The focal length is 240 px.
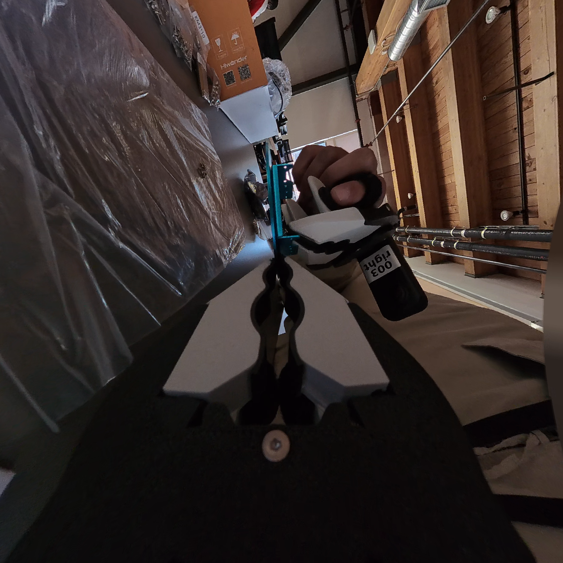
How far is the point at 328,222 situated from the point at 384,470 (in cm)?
13.5

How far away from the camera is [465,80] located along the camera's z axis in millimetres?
2980

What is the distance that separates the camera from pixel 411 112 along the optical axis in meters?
4.139

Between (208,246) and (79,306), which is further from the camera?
(208,246)

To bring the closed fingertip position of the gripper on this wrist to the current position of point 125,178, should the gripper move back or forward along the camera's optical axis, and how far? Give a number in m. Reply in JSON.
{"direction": "back", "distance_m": 0.025}

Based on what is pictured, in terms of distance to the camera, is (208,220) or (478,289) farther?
(478,289)

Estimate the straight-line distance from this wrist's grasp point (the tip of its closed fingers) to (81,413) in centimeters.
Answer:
11.6

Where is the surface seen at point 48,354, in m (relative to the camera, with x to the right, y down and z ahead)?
(-0.072, 0.022, 0.072)

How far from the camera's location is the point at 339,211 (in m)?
0.166

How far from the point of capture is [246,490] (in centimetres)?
4.4

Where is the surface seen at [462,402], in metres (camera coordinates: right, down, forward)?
(0.173, 0.115, 0.225)

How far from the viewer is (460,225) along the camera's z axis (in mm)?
3640

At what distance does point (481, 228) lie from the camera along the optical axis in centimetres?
295.7

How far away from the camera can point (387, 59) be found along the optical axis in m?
4.378

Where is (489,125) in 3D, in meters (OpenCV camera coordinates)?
(2.669, -2.006, 3.034)

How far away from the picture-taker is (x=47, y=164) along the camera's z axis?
0.087 metres

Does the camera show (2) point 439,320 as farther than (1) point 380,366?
Yes

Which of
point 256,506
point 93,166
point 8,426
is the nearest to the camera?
point 256,506

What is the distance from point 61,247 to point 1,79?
57 millimetres

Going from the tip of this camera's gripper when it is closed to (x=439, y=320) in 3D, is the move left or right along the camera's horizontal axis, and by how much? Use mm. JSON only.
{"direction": "right", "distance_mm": 210}

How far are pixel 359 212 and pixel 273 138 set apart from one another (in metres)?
2.830

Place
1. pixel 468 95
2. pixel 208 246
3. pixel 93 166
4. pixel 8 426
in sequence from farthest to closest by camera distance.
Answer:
1. pixel 468 95
2. pixel 208 246
3. pixel 93 166
4. pixel 8 426

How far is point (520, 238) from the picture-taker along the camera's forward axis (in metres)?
2.368

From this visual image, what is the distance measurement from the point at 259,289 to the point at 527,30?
13.583 ft

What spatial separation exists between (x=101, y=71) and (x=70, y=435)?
0.174 meters

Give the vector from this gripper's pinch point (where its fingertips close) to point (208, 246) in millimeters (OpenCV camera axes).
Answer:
(-66, -17, 61)

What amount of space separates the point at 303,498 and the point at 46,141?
13.7cm
